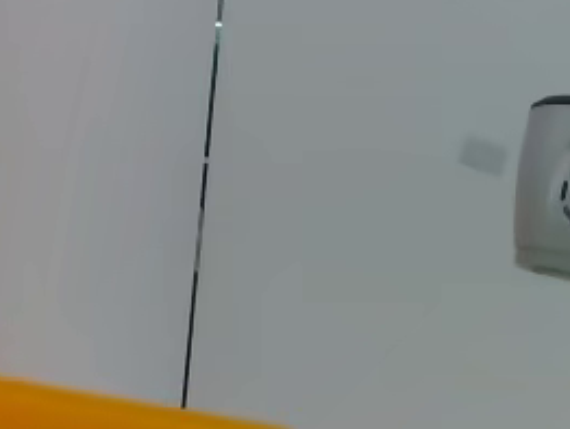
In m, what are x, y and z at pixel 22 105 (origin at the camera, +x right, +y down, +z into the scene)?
(-0.146, -0.061, 0.744)

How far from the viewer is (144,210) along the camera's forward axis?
860mm

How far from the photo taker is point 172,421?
559 mm

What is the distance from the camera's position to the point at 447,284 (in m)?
0.845

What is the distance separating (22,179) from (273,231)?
0.205 meters

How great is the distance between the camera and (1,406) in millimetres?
601

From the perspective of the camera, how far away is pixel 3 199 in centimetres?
73.4

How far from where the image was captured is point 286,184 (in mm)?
892

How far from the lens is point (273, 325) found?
2.926 feet

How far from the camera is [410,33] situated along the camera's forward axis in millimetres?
864

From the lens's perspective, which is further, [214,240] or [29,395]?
[214,240]

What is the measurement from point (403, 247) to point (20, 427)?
0.336 metres

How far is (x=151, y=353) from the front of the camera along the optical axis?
0.880 metres

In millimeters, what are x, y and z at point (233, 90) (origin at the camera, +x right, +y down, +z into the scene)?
(-35, -85, 911)

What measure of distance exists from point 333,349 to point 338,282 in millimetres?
45

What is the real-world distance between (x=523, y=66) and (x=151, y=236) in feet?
0.860

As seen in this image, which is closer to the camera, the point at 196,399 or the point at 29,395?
the point at 29,395

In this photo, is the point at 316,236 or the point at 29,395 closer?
the point at 29,395

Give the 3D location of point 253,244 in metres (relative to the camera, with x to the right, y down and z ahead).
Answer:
(-0.021, 0.021, 0.900)

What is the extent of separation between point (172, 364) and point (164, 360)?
0.011 meters

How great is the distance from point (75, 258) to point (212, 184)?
149 millimetres
